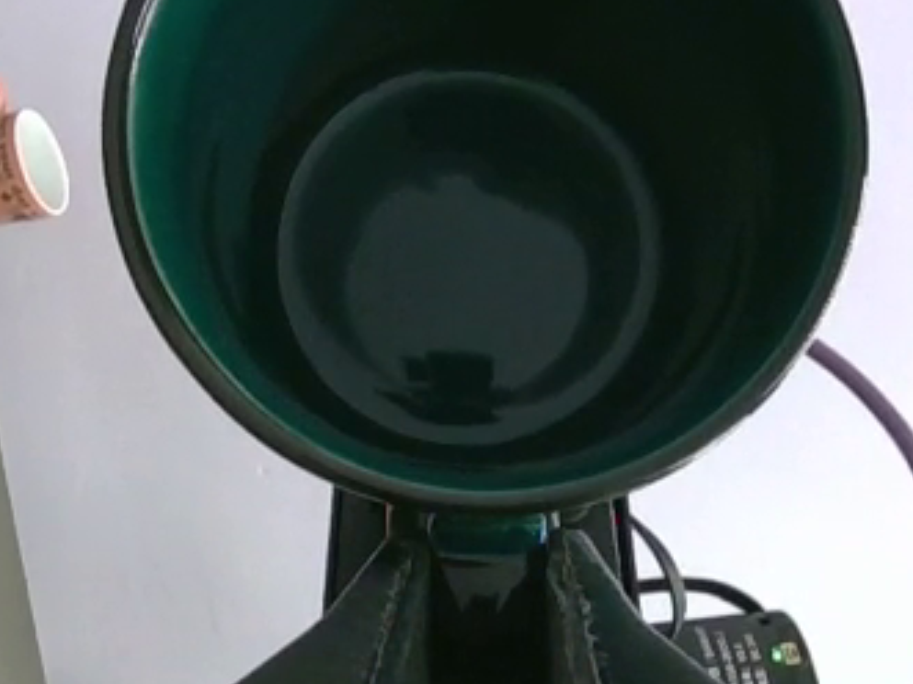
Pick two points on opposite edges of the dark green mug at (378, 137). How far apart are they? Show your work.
True size ≈ 8.6 cm
Edge pixels: (106, 137), (864, 137)
Size in pixels = 864 - 106 = 758 px
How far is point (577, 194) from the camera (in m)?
0.160
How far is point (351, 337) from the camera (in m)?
0.157
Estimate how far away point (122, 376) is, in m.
0.810
